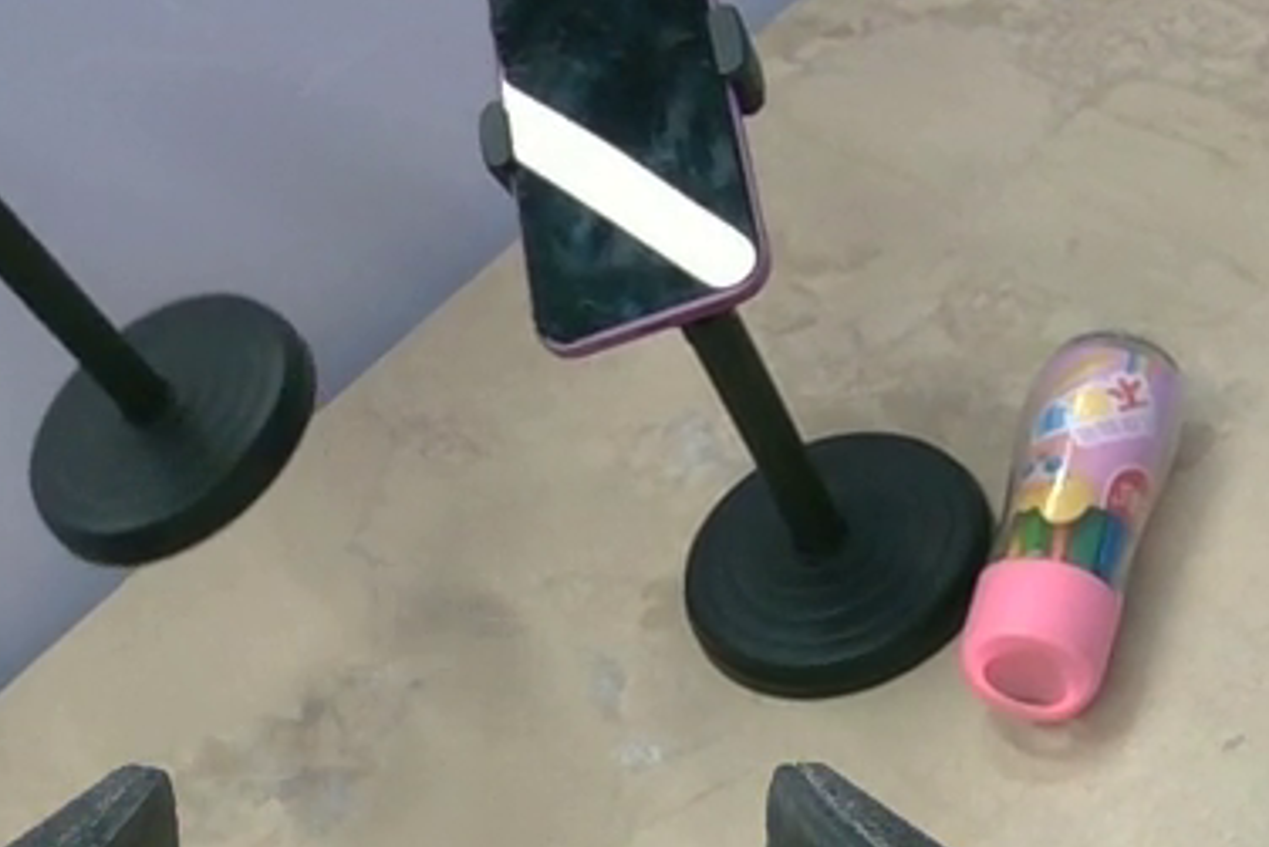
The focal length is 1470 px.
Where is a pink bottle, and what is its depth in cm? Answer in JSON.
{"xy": [1108, 396], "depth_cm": 46.1}
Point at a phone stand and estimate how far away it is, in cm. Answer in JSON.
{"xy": [842, 541], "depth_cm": 51.4}
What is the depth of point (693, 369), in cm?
63.8
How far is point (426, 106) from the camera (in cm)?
74.6
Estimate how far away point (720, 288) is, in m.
0.405
